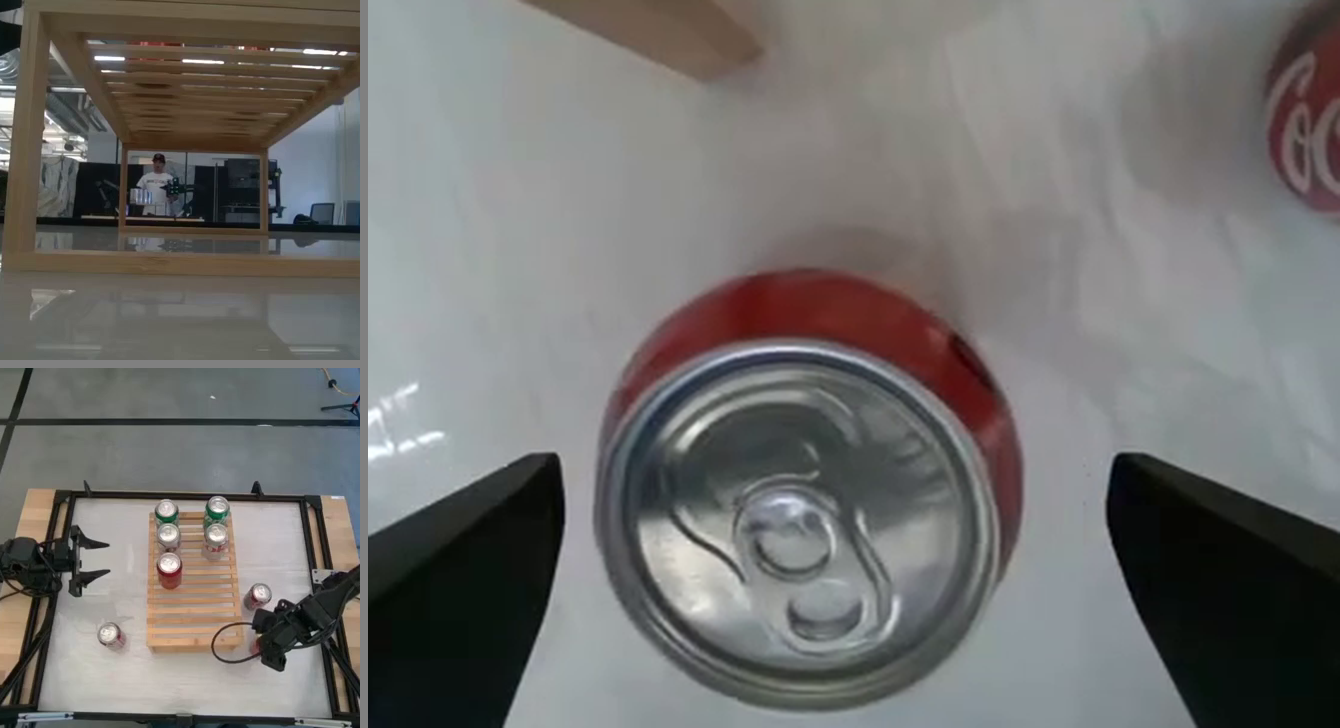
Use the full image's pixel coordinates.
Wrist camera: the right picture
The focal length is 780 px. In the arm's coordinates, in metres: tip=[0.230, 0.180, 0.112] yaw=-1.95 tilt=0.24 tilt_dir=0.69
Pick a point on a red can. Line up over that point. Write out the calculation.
Red can: at (812, 518)
Where the gripper would land: (849, 491)
Offset right in the image ≈ -0.002 m
Offset up in the image ≈ 0.002 m
Image right, in the arm's axes = (cos(yaw), sin(yaw)) = (cos(-1.95), sin(-1.95)) = (-0.370, -0.929)
Image up, in the arm's axes = (-sin(yaw), cos(yaw)) = (0.929, -0.370)
Move = offset right · image right + offset up · image up = -0.002 · (-0.370, -0.929) + 0.002 · (0.929, -0.370) = (0.003, 0.001) m
Goal = tip + move = (0.230, 0.180) + (0.003, 0.001) = (0.233, 0.181) m
Length of the move = √(0.003² + 0.001²) = 0.003 m
Lined up to begin with (within 0.02 m)? 0.003 < 0.02, so yes
